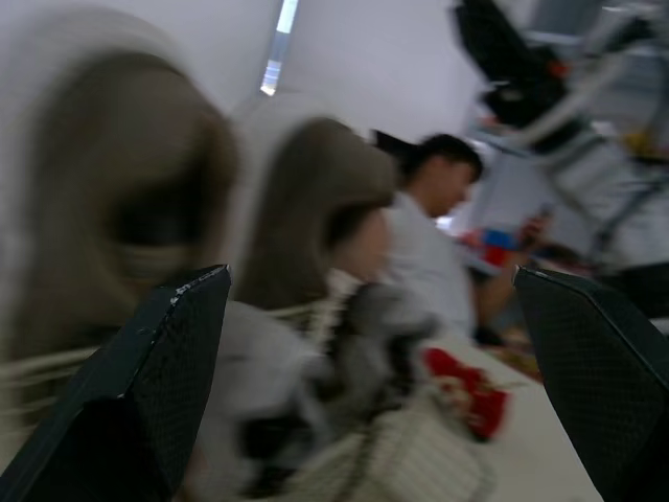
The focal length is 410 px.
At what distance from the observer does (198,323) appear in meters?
0.08

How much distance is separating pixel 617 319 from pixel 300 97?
0.24 m

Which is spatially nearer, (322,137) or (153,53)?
(153,53)

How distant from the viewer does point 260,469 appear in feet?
0.57

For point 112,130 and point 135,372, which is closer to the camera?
point 135,372

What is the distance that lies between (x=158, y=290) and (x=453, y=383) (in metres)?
0.52

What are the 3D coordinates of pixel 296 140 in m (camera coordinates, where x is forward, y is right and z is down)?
(0.252, -0.023, -0.067)

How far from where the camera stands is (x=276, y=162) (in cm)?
25.5

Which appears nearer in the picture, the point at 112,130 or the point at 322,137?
the point at 112,130

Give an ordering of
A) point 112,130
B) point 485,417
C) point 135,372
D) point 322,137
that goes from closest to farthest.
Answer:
point 135,372, point 112,130, point 322,137, point 485,417

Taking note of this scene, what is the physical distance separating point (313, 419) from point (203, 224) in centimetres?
10.2

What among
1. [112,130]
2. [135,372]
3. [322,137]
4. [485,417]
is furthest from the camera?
[485,417]

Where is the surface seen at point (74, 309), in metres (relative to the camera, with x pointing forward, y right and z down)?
(0.167, -0.106, 0.024)

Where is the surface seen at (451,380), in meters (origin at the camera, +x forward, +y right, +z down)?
(0.541, 0.155, 0.172)

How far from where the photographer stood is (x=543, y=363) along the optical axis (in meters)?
0.09

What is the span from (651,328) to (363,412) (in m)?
0.21

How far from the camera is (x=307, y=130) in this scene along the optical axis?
0.25 meters

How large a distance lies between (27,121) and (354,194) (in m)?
0.16

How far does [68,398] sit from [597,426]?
84 millimetres

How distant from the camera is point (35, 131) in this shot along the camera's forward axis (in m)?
0.17

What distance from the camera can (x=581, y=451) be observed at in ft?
0.25

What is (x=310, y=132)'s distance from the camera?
25.2cm

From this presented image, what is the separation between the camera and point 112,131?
0.488 ft
